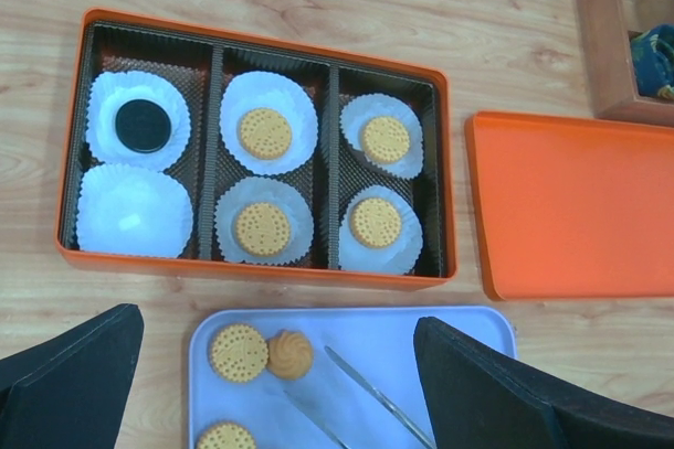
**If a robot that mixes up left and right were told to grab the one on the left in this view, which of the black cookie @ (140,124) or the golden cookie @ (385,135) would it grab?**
the golden cookie

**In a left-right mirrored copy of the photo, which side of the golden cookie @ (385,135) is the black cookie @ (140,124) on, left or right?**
right

